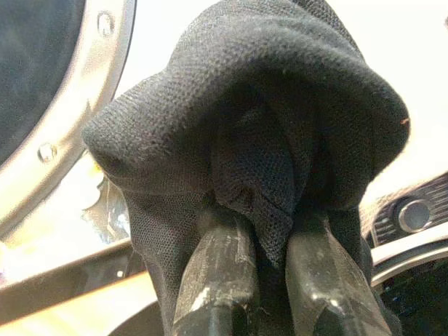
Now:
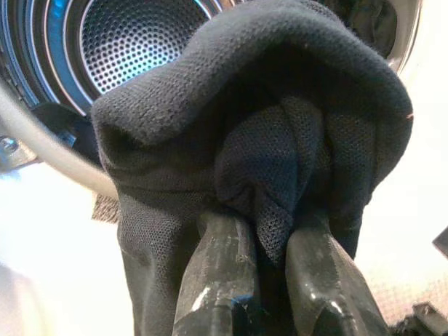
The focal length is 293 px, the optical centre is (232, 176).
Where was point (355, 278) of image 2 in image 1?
on the gripper
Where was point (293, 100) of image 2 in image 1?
moved
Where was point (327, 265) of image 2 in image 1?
on the gripper
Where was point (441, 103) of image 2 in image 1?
out of view
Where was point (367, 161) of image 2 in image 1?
on the gripper
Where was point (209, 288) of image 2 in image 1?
on the gripper
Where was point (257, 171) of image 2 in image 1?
moved
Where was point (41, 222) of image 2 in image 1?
out of view
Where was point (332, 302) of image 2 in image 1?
on the gripper
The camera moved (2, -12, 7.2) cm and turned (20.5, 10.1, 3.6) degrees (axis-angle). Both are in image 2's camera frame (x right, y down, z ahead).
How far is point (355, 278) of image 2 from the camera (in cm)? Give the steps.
Same point in image 1: it moves with the camera, so can't triangulate
Depth by eye ~ 6.1 cm
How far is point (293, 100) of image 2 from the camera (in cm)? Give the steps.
Same point in image 1: it moved, so can't triangulate
Depth by eye ~ 7.0 cm
